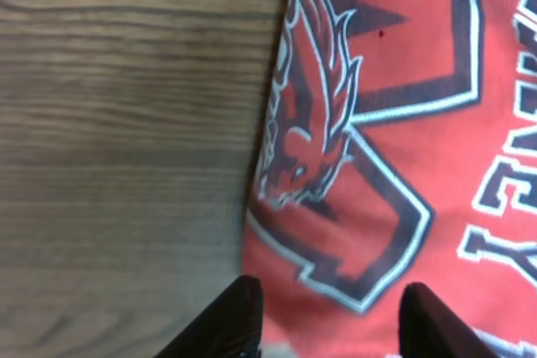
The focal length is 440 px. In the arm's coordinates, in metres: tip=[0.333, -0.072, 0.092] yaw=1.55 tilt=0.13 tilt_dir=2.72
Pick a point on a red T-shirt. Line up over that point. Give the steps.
Red T-shirt: at (509, 162)
Spot straight below the gripper: (322, 183)
Offset right in the image ≈ 0.062 m
Offset up in the image ≈ 0.011 m
Image right, in the arm's axes = (cos(yaw), sin(yaw)) = (cos(1.55), sin(1.55)) = (0.021, 1.000)
Image up, in the arm's axes = (-sin(yaw), cos(yaw)) = (-1.000, 0.021)
Move = offset right · image right + offset up · image up = 0.062 · (0.021, 1.000) + 0.011 · (-1.000, 0.021) = (-0.010, 0.062) m
Target = tip + move = (0.333, -0.072) + (-0.010, 0.062) = (0.323, -0.010) m
Length of the move = √((-0.010)² + 0.062²) = 0.063 m
Lined up already (within 0.02 m)? 0.063 ≥ 0.02, so no
